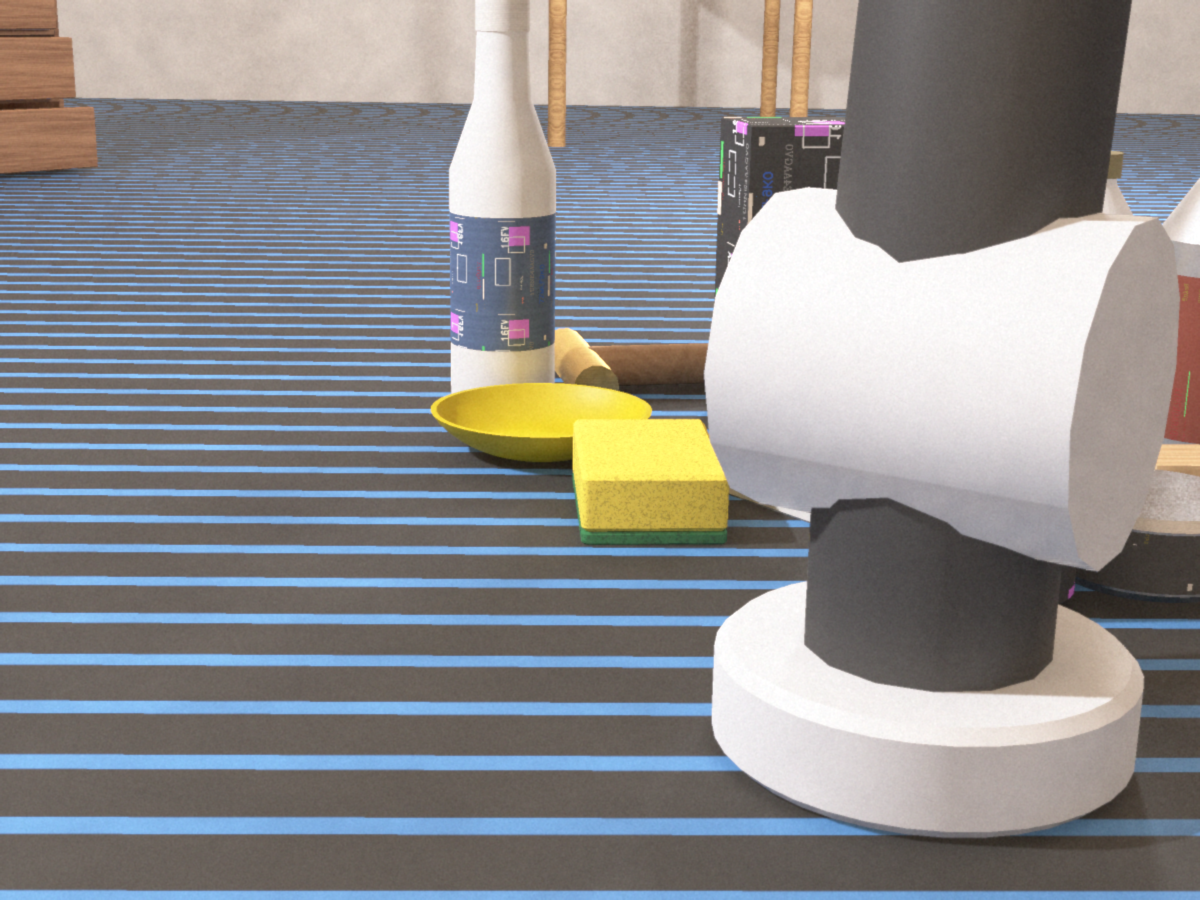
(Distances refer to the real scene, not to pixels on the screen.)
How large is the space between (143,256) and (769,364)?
1.101 meters

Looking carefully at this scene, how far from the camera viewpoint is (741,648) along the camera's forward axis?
0.521 meters

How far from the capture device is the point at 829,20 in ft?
11.422

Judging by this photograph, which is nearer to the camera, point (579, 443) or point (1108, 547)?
point (1108, 547)

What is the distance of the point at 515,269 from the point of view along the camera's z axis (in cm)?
90.8

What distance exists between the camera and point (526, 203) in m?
0.901

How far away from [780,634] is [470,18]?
122.16 inches

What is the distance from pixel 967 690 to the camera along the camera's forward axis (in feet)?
1.613

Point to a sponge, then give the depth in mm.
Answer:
[648,483], 717 mm

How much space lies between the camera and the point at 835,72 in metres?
3.511

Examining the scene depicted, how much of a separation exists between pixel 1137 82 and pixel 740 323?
3.332 metres

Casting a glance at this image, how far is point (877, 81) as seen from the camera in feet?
1.549

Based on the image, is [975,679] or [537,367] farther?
[537,367]

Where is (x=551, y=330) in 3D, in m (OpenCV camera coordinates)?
(-0.028, -0.068, 0.936)

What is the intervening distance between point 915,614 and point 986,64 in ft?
0.524

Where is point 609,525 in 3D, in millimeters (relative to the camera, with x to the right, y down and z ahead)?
(4, 33, 721)

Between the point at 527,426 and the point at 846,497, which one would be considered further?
the point at 527,426

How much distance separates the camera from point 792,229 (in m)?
0.492
